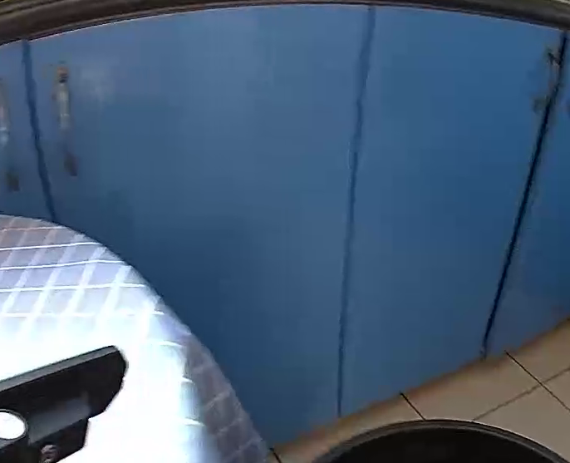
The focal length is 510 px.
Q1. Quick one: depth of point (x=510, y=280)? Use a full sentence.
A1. Along the camera's viewing axis, point (x=510, y=280) is 93.7 cm out.

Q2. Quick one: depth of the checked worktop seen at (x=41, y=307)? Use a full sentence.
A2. Along the camera's viewing axis, the checked worktop seen at (x=41, y=307) is 30.3 cm out.

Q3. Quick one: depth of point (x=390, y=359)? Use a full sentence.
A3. Along the camera's viewing axis, point (x=390, y=359) is 89.6 cm out.

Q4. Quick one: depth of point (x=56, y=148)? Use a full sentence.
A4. Along the camera's viewing axis, point (x=56, y=148) is 48.9 cm out.

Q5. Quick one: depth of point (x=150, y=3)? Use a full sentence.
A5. Along the camera's viewing axis, point (x=150, y=3) is 46.9 cm out.

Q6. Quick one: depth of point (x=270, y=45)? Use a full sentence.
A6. Along the camera's viewing axis, point (x=270, y=45) is 54.0 cm out.

